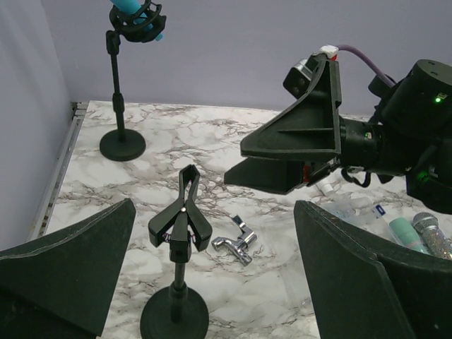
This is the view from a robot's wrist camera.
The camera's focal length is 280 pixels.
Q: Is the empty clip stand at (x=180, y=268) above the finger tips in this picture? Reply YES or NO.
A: NO.
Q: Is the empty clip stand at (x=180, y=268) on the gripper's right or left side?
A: Left for the empty clip stand at (x=180, y=268).
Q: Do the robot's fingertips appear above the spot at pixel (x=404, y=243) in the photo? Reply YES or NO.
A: YES.
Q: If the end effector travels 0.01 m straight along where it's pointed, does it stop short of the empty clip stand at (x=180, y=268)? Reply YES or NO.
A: YES
